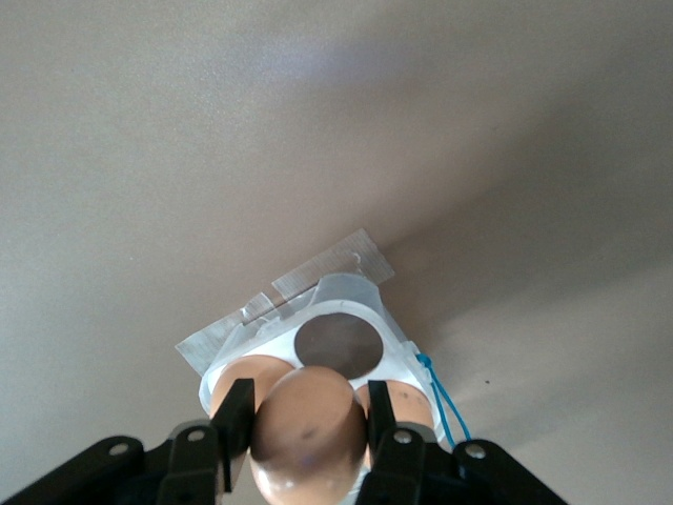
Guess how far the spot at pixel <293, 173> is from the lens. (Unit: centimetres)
It's 18.9 cm away.
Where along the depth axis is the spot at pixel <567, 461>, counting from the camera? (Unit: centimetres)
That's 24.8 cm.
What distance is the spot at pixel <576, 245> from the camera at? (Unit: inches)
I'd estimate 7.6 in.
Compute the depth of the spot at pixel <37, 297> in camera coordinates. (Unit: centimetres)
Looks like 22.7 cm.
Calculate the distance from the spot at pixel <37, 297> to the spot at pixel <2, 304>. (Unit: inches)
They're about 0.9 in apart.
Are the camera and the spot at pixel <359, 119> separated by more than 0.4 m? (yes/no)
No.
